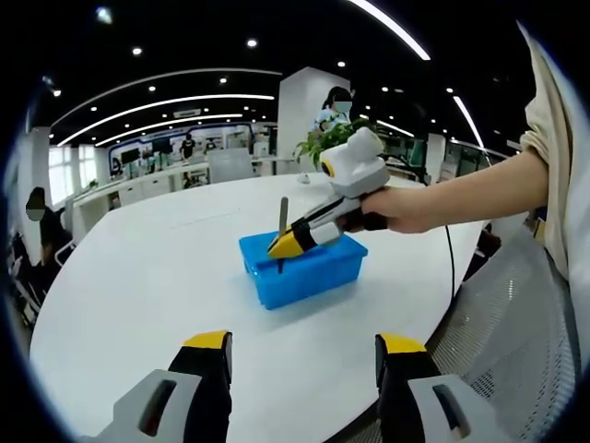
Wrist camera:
I need to know which is nearer the camera, the spot at pixel (190, 355) or the spot at pixel (407, 280). the spot at pixel (190, 355)
From the camera, how far is the spot at pixel (296, 128)? Measure in centimeters. A rough figure will do. 291 cm
depth of the spot at pixel (300, 77)
Measure in centimeters. A rough figure will do. 248 cm
Can you tell how far the spot at pixel (247, 107) is from the camera? Measure in centimeters. A rough figure will do. 401 cm
What depth would a depth sensor at the camera report for the spot at pixel (171, 268)? Measure in centimeters. A rough figure will do. 30 cm
Estimate depth: the spot at pixel (266, 262). Measure in centimeters. A rough figure will do. 33 cm
